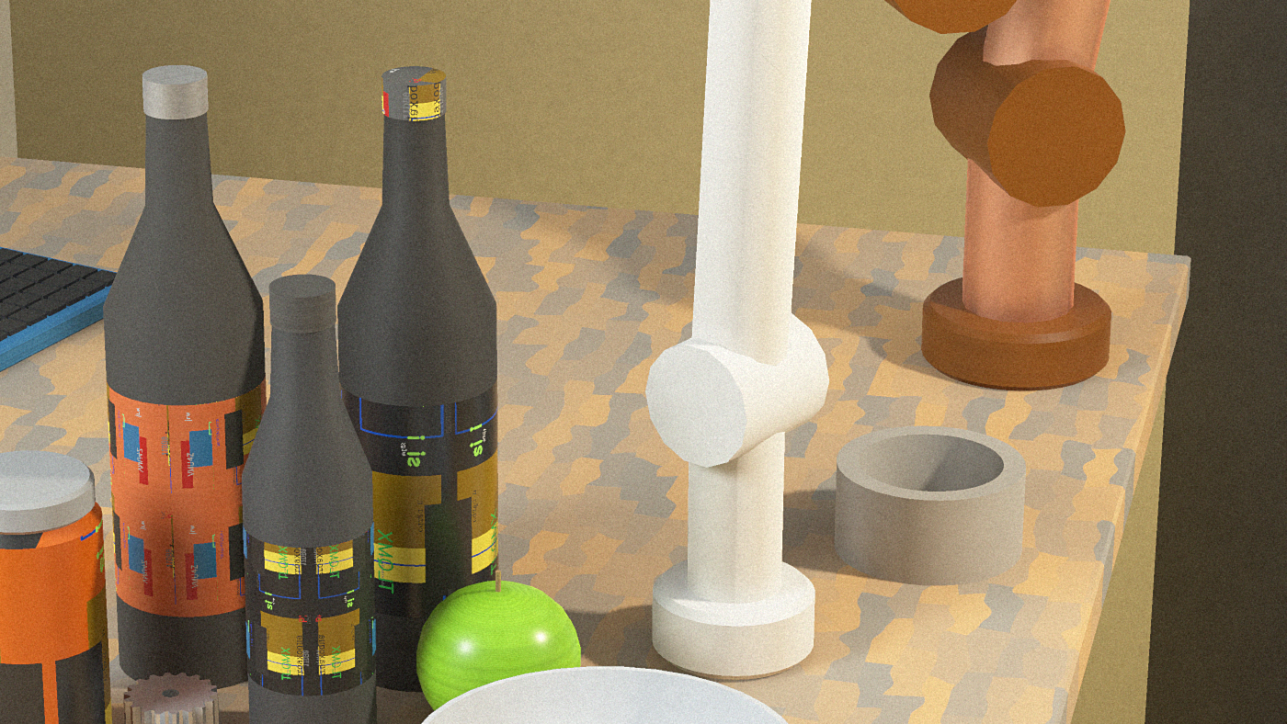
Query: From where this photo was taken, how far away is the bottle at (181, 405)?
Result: 6.1 feet.
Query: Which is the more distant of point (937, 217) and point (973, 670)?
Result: Point (937, 217).
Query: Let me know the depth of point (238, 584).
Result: 6.2 feet.
